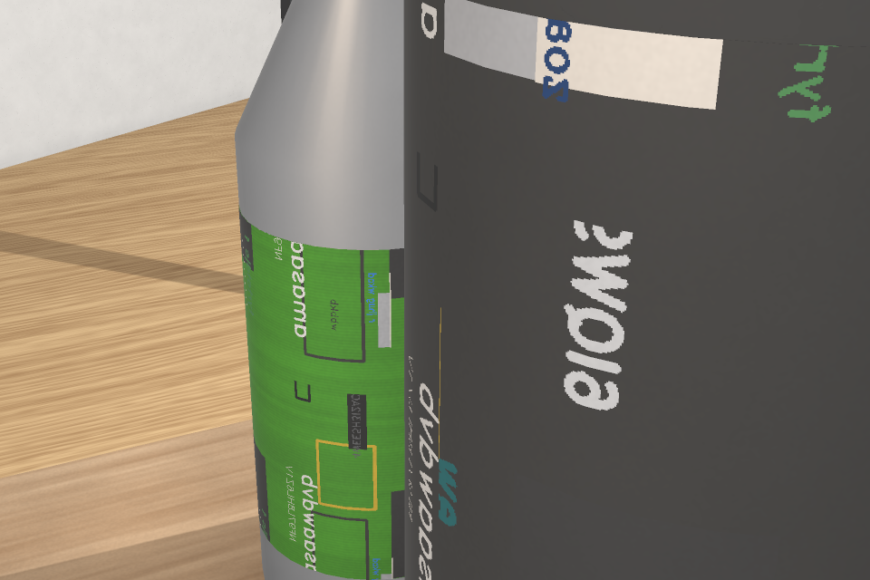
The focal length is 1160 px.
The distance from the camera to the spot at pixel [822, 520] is 0.122 m.
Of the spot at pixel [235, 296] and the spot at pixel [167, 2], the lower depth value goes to the spot at pixel [235, 296].
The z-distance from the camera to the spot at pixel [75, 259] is 2.695 m.
